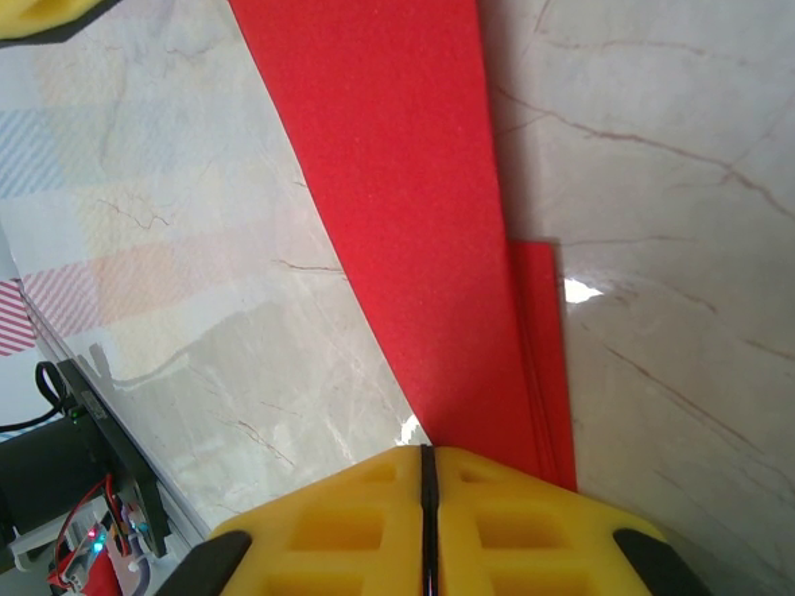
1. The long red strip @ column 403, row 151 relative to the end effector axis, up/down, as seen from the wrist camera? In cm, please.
up by 5.5 cm
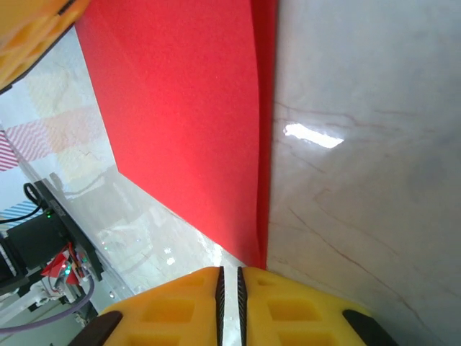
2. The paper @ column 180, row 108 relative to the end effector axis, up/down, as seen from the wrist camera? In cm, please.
up by 5.4 cm
